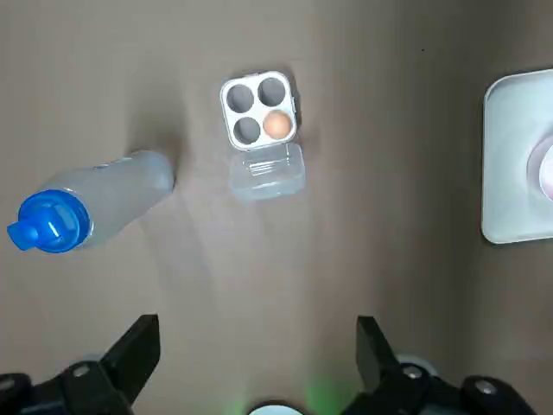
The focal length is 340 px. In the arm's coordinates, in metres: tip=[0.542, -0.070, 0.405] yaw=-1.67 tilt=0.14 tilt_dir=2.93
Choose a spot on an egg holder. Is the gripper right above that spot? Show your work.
Egg holder: pixel (268, 170)
Where the gripper would land: (278, 193)
Gap right in the picture ≈ -0.018 m
Gap up in the picture ≈ 0.018 m
Picture right, in the arm's axes = (cos(yaw), sin(yaw)) = (cos(-1.67), sin(-1.67)) = (-0.099, -0.995)
Picture up, in the arm's axes = (-sin(yaw), cos(yaw)) = (0.995, -0.099)
Move = gap right · picture right + gap up · picture up = -0.018 · (-0.099, -0.995) + 0.018 · (0.995, -0.099) = (0.020, 0.016) m
Goal = tip + move = (0.542, -0.070) + (0.020, 0.016) = (0.562, -0.054) m
Distance to move = √(0.020² + 0.016²) = 0.026 m
Lined up (within 0.02 m)? 0.026 ≥ 0.02, so no
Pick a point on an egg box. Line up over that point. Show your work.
Egg box: pixel (251, 97)
Where the gripper would land: (278, 193)
Gap right in the picture ≈ -0.043 m
Gap up in the picture ≈ 0.126 m
Picture right, in the arm's axes = (cos(yaw), sin(yaw)) = (cos(-1.67), sin(-1.67)) = (-0.099, -0.995)
Picture up, in the arm's axes = (-sin(yaw), cos(yaw)) = (0.995, -0.099)
Move = gap right · picture right + gap up · picture up = -0.043 · (-0.099, -0.995) + 0.126 · (0.995, -0.099) = (0.130, 0.030) m
Goal = tip + move = (0.542, -0.070) + (0.130, 0.030) = (0.672, -0.040) m
Distance to move = √(0.130² + 0.030²) = 0.133 m
Lined up already (within 0.02 m)? 0.133 ≥ 0.02, so no
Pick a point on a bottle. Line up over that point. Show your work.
Bottle: pixel (83, 205)
Where the gripper would land: (278, 193)
Gap right in the picture ≈ -0.192 m
Gap up in the picture ≈ 0.012 m (as if seen from straight overhead; perspective puts the point's pixel below the landing spot)
Picture right, in the arm's axes = (cos(yaw), sin(yaw)) = (cos(-1.67), sin(-1.67)) = (-0.099, -0.995)
Picture up, in the arm's axes = (-sin(yaw), cos(yaw)) = (0.995, -0.099)
Move = gap right · picture right + gap up · picture up = -0.192 · (-0.099, -0.995) + 0.012 · (0.995, -0.099) = (0.031, 0.190) m
Goal = tip + move = (0.542, -0.070) + (0.031, 0.190) = (0.573, 0.120) m
Distance to move = √(0.031² + 0.190²) = 0.193 m
Lined up already (within 0.02 m)? 0.193 ≥ 0.02, so no
